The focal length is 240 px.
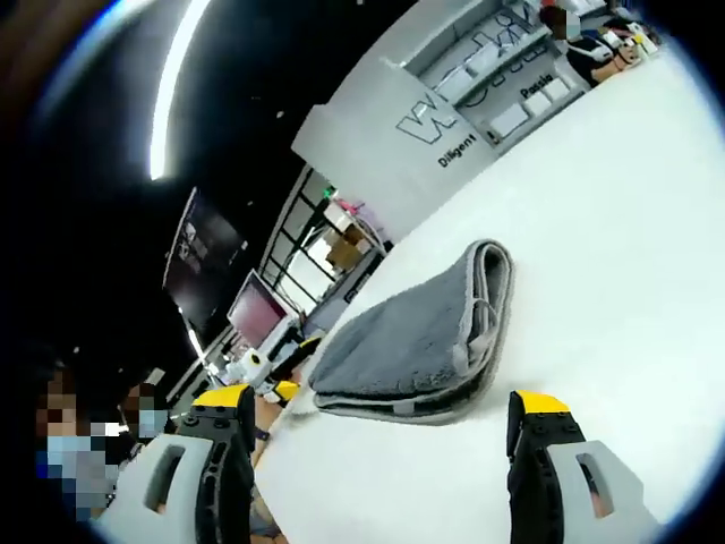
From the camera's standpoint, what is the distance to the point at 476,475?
9.1 centimetres

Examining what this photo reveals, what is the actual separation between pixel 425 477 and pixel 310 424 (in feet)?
0.620

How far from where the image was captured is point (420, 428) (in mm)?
155

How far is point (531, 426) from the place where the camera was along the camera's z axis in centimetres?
6.3

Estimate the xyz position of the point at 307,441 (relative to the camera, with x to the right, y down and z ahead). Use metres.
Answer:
(-0.075, 0.176, 0.218)

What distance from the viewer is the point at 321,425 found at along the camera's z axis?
0.237 m

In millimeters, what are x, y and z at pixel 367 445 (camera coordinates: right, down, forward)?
(-6, 134, 165)

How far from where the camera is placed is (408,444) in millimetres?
145

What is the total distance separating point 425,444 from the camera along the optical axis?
137 mm

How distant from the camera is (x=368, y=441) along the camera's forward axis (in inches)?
6.70

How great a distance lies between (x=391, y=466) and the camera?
0.431 ft

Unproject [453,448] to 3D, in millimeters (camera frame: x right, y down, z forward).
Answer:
(49, 104, 120)

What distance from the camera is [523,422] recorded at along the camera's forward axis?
0.226ft
